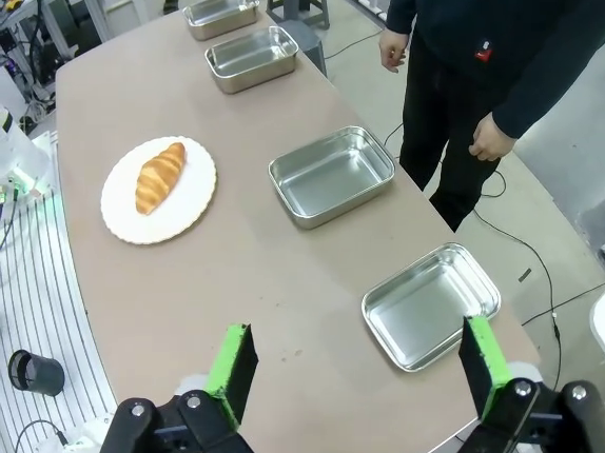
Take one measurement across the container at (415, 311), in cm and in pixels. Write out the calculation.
Actual size ≈ 18.3 cm
Edges: (379, 342), (482, 268)
Size in the image = √((482 − 379)² + (342 − 268)²) = 127 px
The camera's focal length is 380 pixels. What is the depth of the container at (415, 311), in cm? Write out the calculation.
Depth = focal length × actual size / size in the image = 380 × 18.3 / 127 = 54.8 cm
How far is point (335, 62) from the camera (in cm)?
215.1
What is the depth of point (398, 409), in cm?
48.6
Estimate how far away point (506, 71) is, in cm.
66.6
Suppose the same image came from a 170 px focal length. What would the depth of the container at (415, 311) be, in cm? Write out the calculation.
Depth = focal length × actual size / size in the image = 170 × 18.3 / 127 = 24.5 cm
